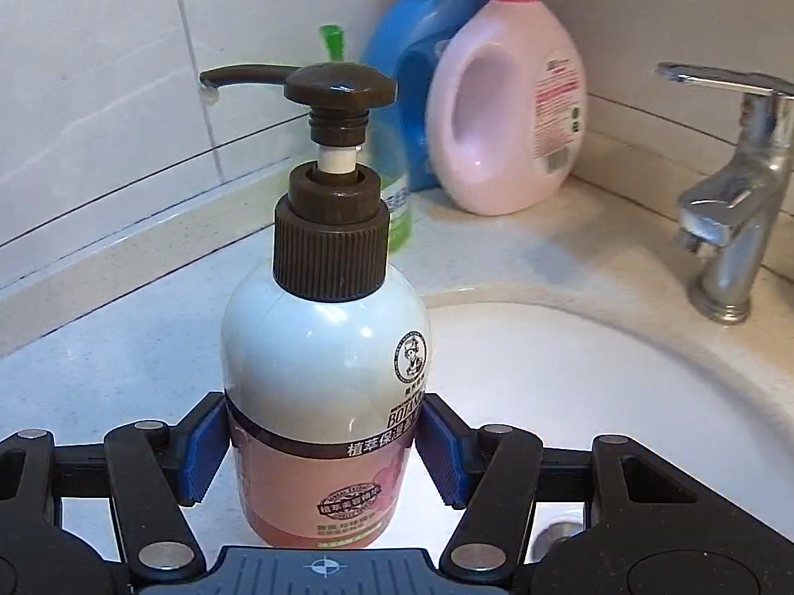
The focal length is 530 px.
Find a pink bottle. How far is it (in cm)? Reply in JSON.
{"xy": [507, 88], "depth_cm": 35.0}
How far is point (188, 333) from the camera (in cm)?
35.4
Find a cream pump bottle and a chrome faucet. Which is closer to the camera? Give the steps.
Cream pump bottle: at (326, 333), depth ≈ 10.7 cm
Chrome faucet: at (728, 215), depth ≈ 19.6 cm
Comparison: 10.7 < 19.6
Closer to the camera: cream pump bottle
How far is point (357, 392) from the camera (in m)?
0.108
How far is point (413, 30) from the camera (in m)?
0.388
